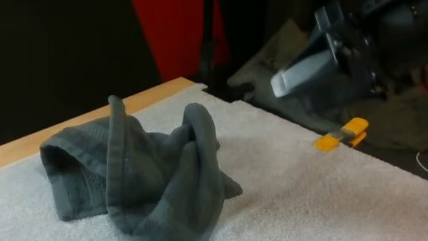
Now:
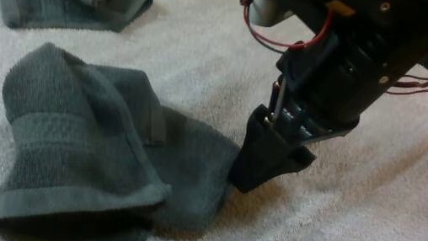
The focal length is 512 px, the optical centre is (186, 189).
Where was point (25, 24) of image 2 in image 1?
[77, 215]
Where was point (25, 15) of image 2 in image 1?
[77, 207]
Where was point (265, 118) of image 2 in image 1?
moved
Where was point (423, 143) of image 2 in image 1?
out of view
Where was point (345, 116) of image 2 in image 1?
moved
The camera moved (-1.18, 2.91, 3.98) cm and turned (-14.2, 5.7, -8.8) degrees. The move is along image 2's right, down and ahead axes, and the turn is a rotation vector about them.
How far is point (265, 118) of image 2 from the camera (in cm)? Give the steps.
Match in image 1: it moved, so can't triangulate
Depth by eye ~ 34.9 cm
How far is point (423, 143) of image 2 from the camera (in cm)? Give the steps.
Match in image 1: out of view, so can't triangulate
Depth by eye ~ 52.6 cm
